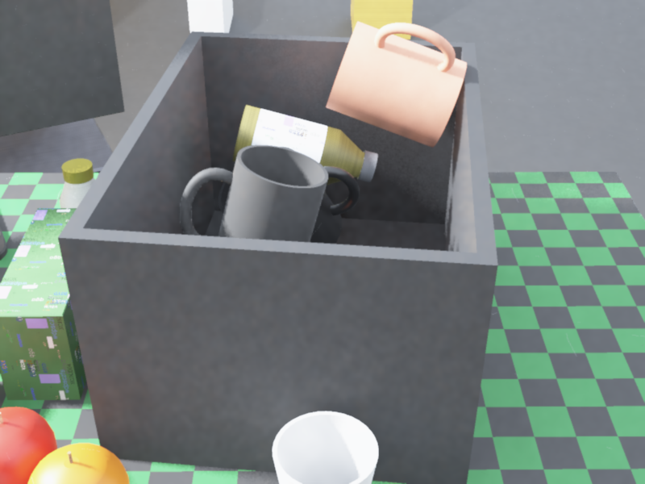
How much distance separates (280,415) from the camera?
67.0 cm

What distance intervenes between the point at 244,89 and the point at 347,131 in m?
0.12

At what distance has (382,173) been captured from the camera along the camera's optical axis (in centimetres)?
98.4

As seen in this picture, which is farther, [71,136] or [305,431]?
[71,136]

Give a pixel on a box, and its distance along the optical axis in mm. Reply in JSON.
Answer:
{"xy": [39, 318], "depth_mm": 723}

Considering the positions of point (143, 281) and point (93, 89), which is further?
point (93, 89)

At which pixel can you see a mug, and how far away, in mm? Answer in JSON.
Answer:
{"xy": [398, 81], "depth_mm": 808}

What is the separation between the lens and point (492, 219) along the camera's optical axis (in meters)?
0.62

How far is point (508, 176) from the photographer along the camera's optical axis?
111.3 cm

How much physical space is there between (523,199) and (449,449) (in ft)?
1.55

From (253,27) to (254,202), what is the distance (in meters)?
3.59

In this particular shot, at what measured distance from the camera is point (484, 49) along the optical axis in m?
3.90

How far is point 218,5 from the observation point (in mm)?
3771

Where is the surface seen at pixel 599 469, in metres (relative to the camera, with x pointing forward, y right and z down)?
(0.711, 0.227, 0.187)

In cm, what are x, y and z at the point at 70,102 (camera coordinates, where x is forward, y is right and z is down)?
(97.8, -28.4, -15.8)

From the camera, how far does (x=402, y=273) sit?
58.3 cm

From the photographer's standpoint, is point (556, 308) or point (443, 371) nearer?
point (443, 371)

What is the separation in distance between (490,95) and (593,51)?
2.363ft

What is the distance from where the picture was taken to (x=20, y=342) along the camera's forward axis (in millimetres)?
737
